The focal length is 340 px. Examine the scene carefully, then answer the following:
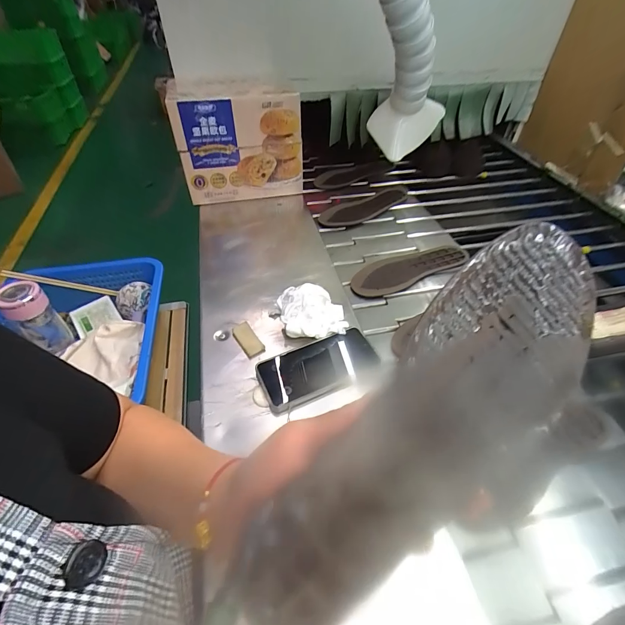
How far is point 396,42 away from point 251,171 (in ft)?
1.220

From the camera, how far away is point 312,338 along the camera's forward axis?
0.513 m

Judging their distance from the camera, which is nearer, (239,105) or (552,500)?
(552,500)

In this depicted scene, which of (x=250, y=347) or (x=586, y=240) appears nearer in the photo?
(x=250, y=347)

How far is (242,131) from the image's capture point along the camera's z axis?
702 millimetres

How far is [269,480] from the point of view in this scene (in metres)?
0.179

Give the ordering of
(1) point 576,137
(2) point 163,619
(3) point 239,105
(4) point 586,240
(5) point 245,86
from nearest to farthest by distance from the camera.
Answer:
(2) point 163,619, (3) point 239,105, (5) point 245,86, (4) point 586,240, (1) point 576,137

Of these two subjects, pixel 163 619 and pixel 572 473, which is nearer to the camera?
pixel 163 619

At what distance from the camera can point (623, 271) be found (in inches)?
28.55

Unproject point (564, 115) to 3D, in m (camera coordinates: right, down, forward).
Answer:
(0.789, -0.615, 1.071)

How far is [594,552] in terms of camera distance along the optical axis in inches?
14.83

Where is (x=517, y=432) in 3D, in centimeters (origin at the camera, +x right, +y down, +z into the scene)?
(10.1, 5.9, 16.9)

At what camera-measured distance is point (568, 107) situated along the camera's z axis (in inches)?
41.49

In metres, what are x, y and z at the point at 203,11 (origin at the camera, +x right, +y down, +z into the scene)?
(-0.194, -0.535, 0.609)

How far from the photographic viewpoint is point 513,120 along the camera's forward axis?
1.069 metres

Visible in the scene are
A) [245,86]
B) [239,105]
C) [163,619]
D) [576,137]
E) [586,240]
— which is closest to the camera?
[163,619]

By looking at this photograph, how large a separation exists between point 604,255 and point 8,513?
103.6cm

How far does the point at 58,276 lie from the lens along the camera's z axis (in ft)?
2.369

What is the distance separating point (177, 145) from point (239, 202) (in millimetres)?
176

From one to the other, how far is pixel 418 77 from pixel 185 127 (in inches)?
18.89

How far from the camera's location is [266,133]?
0.715 metres

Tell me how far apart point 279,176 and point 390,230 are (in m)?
0.292

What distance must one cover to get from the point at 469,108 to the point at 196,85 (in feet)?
2.494
